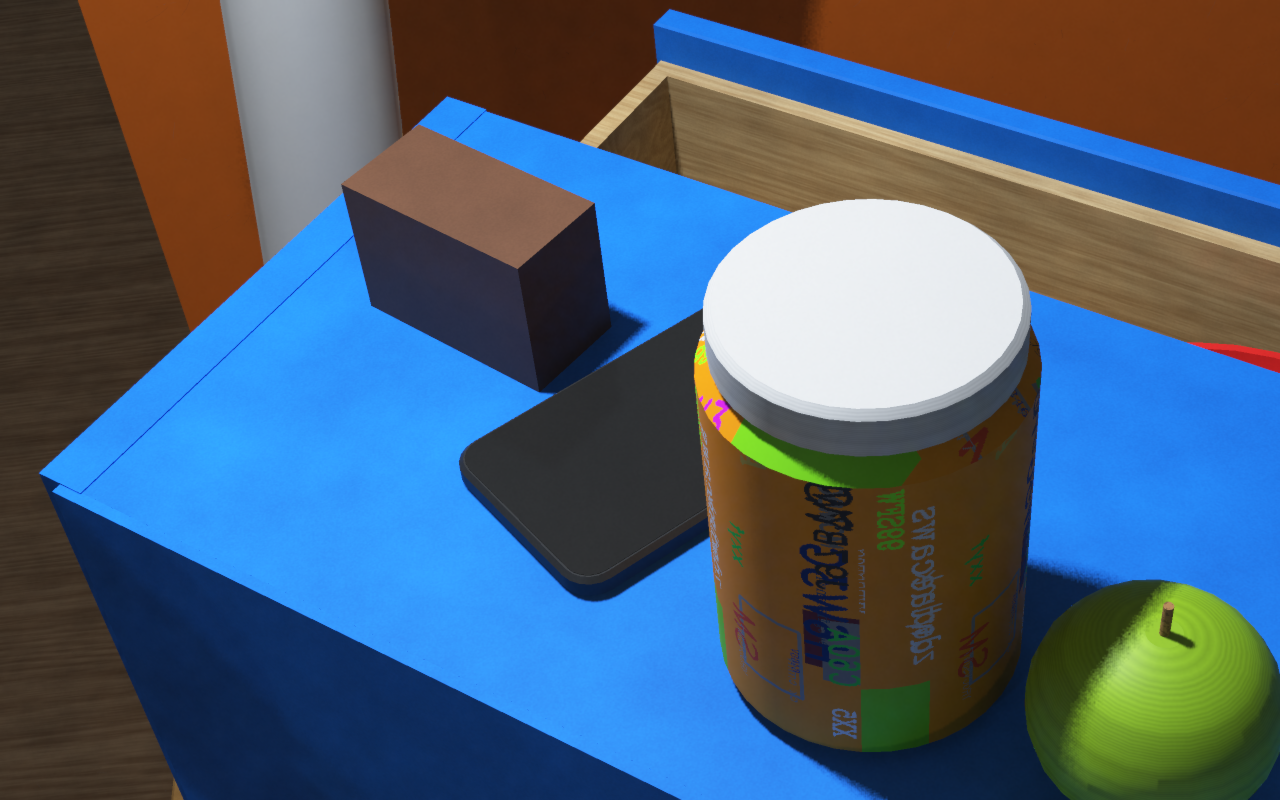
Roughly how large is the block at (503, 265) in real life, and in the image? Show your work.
True span ≈ 9.5 cm
Endpoints: (343, 182), (610, 320)
Span in the image = √((610 − 343)² + (320 − 182)²) = 301 px
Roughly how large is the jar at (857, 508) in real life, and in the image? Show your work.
True span ≈ 14.2 cm
Endpoints: (840, 748), (880, 200)
Span in the image = √((880 − 840)² + (748 − 200)²) = 549 px
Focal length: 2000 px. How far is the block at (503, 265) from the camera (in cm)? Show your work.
Distance from the camera = focal length × true span / span in the image = 2000 × 9.5 / 301 = 63.1 cm
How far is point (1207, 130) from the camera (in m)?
1.442
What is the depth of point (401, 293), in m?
0.647
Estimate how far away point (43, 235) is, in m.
2.771
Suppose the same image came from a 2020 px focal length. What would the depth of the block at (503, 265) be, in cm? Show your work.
Distance from the camera = focal length × true span / span in the image = 2020 × 9.5 / 301 = 63.8 cm
